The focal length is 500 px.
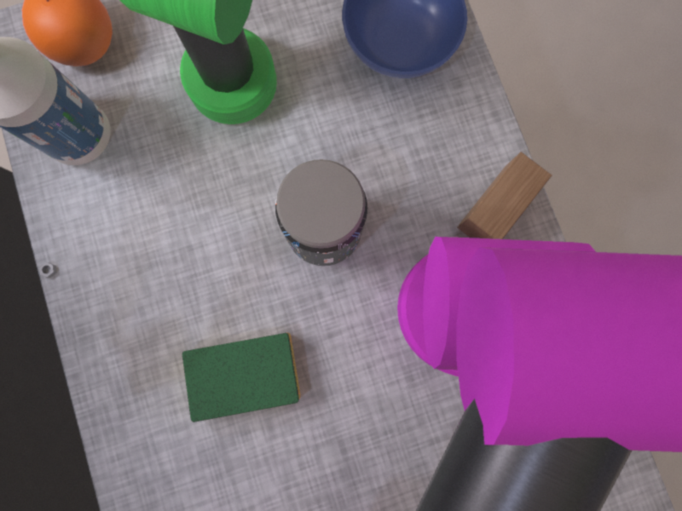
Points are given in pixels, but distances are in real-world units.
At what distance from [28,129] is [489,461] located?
431 millimetres

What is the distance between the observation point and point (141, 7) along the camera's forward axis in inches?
14.00

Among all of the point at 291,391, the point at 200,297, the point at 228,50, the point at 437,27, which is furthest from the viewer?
the point at 437,27

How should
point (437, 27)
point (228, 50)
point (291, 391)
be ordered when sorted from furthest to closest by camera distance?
point (437, 27)
point (291, 391)
point (228, 50)

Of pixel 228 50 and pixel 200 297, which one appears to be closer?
pixel 228 50

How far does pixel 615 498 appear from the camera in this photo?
0.470 m

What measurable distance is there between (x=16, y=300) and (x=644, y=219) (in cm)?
149.2

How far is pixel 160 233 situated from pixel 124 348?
0.118m

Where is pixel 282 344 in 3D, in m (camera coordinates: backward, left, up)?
(-0.460, 0.054, -0.083)

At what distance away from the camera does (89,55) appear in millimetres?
488

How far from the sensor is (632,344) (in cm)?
20.0

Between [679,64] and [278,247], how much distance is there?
1519 millimetres

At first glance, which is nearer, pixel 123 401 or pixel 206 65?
pixel 206 65

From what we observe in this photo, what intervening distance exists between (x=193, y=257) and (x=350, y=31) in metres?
0.281

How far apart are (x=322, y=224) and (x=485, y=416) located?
20.0 centimetres

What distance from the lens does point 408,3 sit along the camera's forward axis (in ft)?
1.739

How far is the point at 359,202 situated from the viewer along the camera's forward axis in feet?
1.274

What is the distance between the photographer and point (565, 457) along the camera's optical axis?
0.213 metres

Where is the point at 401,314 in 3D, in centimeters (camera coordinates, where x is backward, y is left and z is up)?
(-46.3, -5.6, -5.5)

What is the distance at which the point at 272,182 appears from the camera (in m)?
0.508

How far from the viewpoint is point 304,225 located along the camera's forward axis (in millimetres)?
385

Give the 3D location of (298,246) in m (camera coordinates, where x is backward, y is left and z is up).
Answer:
(-0.403, 0.034, 0.007)
